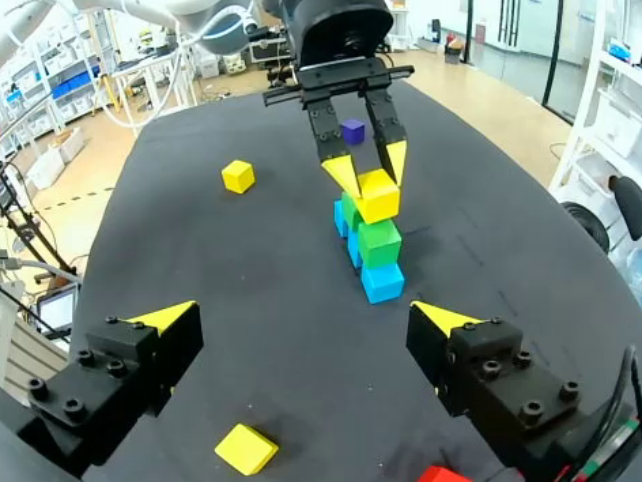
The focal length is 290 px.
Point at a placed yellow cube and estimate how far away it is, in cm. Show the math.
Pixel: (377, 204)
Edge pixels: (370, 172), (384, 219)
Size in pixels = √((384 - 370)² + (219 - 172)²) = 49 px
Real size ≈ 4.0 cm
Depth = focal length × real size / size in pixels = 290 × 4.0 / 49 = 23.7 cm
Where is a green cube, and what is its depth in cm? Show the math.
Pixel: (380, 241)
Edge pixels: (376, 222), (383, 264)
Size in pixels = √((383 - 376)² + (264 - 222)²) = 43 px
Real size ≈ 3.6 cm
Depth = focal length × real size / size in pixels = 290 × 3.6 / 43 = 24.3 cm
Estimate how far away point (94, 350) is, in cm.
5.4
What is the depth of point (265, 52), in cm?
310.6
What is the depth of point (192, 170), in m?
0.433
